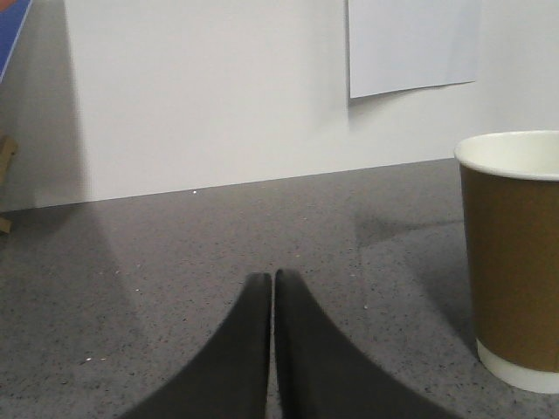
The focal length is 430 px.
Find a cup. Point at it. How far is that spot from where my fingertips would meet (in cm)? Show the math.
Where the fingertips would meet: at (273, 296), depth: about 12.0 cm
Cup: at (513, 342), depth: about 23.0 cm
Ahead = object depth - fingertip depth = 23.0 - 12.0 = 11.0 cm
Right of the fingertips: about 12.7 cm
Down from the fingertips: about 5.2 cm
Total distance = sqrt(ahead^2 + right^2 + down^2) = sqrt(11.0^2 + 12.7^2 + 5.2^2) = 17.6 cm
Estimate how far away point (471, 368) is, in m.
0.253
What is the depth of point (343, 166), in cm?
67.3
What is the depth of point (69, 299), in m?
0.373
